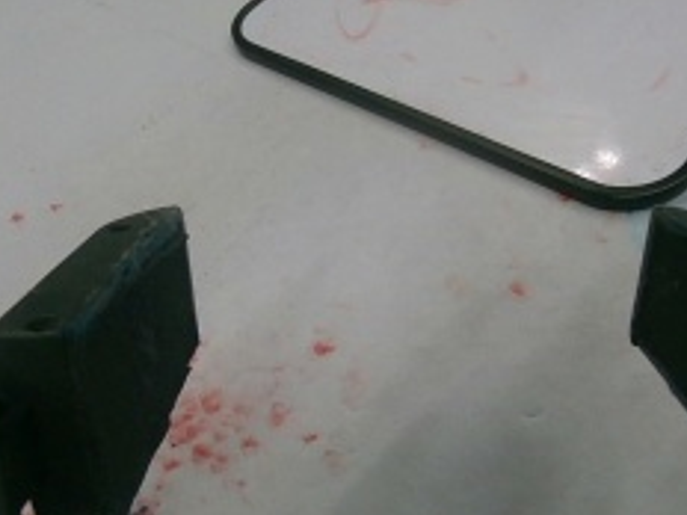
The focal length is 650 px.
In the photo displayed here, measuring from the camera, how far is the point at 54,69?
24.3 cm

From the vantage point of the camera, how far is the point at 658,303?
0.319 ft

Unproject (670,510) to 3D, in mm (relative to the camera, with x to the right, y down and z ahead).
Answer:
(58, 45, 108)

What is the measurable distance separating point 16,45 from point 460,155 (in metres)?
0.189

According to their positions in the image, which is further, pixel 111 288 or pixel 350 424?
pixel 350 424

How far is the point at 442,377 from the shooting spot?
0.134 m

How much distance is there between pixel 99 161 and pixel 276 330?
3.65 inches

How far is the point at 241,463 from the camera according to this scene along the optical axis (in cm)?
13.3

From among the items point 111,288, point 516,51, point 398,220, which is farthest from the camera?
point 516,51

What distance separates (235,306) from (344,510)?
0.191ft

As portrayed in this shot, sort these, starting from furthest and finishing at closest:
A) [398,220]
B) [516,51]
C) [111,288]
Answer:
[516,51] > [398,220] > [111,288]

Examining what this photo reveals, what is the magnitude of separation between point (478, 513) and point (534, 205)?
75 mm

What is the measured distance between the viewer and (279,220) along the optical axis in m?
0.172

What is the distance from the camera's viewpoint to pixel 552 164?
0.516 ft

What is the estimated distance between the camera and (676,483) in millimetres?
110

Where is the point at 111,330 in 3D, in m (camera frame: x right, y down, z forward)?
(-0.029, 0.009, 0.083)

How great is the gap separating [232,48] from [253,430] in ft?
0.461

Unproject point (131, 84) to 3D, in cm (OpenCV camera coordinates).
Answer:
(-7.2, -5.9, 22.7)

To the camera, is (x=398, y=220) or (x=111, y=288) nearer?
(x=111, y=288)

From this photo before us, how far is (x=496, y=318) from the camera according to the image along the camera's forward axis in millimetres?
139

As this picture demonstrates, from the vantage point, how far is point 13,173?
21.1 centimetres

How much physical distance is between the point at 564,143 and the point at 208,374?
0.103 m
